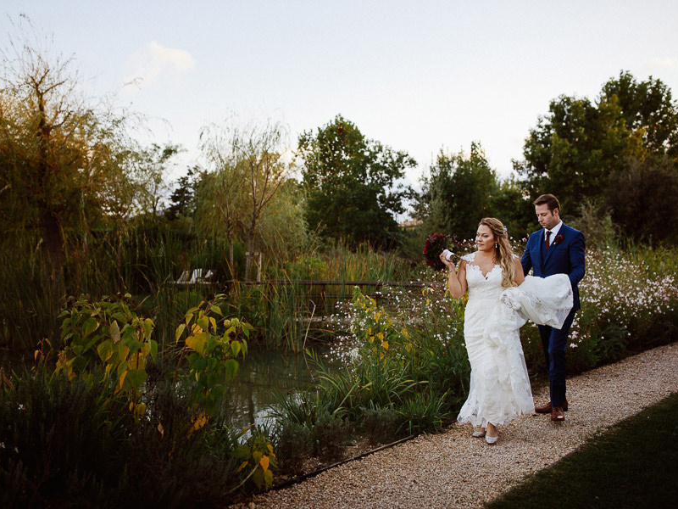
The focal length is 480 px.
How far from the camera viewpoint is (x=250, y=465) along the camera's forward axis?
315cm

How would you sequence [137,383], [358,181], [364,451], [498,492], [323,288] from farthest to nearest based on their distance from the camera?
[358,181] > [323,288] > [364,451] > [498,492] > [137,383]

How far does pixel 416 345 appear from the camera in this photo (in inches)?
240

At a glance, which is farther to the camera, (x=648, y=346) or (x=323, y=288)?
(x=323, y=288)

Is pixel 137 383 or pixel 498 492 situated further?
pixel 498 492

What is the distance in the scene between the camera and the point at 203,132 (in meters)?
11.2

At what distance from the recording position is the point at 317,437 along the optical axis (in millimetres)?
3850

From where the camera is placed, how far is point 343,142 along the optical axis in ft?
125

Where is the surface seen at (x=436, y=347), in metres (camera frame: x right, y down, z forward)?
(1.14, 1.08, 5.64)

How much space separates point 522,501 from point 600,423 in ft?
6.36

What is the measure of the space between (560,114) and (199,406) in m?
33.2

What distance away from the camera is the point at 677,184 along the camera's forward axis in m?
15.6

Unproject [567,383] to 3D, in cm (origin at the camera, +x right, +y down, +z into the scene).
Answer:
(274, 156, 587)

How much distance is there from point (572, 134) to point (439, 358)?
1173 inches

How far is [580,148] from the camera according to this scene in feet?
97.9

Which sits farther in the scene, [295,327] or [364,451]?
[295,327]

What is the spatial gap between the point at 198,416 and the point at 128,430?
41cm

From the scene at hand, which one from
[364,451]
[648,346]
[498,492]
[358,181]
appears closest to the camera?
[498,492]

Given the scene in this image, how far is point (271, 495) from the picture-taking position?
305cm

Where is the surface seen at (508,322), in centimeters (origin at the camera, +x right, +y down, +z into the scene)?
(142, 57, 406)

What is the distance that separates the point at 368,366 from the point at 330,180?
105ft

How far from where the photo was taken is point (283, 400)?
4.66m

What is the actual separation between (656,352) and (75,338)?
26.3 ft
